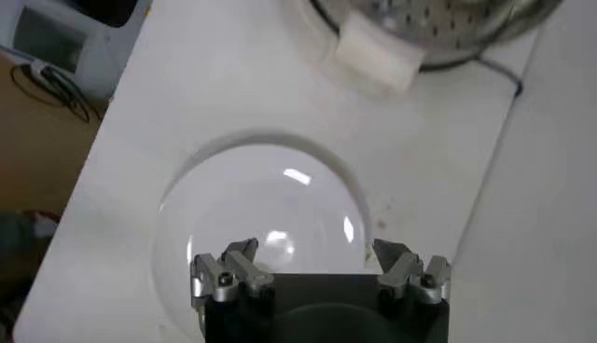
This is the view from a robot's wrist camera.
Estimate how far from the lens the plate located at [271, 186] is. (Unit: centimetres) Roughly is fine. 45 centimetres
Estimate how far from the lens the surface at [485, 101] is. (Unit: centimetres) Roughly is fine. 51 centimetres
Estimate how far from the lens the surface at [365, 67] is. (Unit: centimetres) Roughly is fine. 43 centimetres
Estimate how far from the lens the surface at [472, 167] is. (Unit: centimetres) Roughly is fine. 51 centimetres
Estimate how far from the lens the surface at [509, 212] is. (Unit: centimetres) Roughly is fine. 50 centimetres
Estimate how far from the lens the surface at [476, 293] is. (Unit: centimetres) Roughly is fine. 49 centimetres
